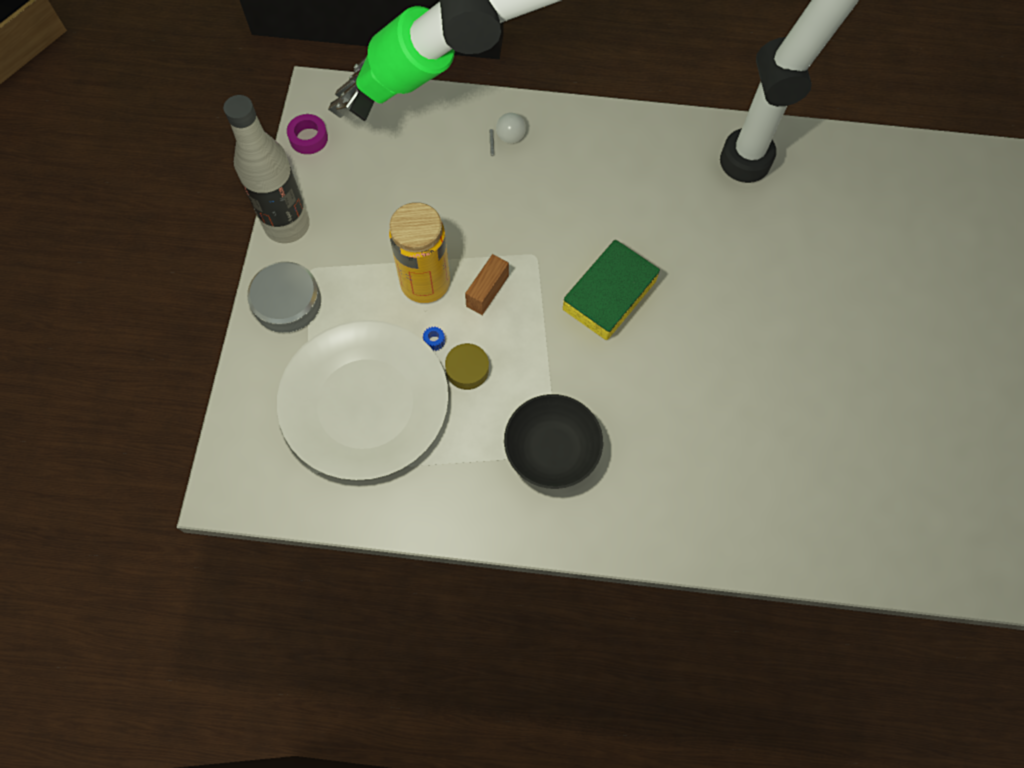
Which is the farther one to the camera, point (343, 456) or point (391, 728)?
point (391, 728)

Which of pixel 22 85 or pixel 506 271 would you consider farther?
pixel 22 85

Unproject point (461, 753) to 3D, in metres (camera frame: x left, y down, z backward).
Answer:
(0.101, 0.738, -1.777)

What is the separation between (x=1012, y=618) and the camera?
984 millimetres

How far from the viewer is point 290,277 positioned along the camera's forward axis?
1.09 m

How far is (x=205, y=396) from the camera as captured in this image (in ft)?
6.72

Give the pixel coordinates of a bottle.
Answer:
[266,175]

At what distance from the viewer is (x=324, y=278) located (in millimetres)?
1128

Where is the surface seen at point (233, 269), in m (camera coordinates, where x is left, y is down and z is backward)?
(0.680, -0.279, -2.171)

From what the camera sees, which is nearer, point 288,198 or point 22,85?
point 288,198

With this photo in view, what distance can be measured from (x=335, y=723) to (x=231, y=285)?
1043 millimetres

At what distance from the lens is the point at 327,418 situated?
1055mm

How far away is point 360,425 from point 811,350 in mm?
559

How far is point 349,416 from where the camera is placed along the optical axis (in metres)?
1.06

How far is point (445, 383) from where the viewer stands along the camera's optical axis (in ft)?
3.45

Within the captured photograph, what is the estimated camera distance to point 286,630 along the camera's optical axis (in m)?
1.86

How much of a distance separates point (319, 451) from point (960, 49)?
2269mm

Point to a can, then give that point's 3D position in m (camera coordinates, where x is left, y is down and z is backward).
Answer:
(284, 297), at (0.276, -0.105, -1.078)

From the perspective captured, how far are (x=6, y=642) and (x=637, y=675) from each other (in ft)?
4.29
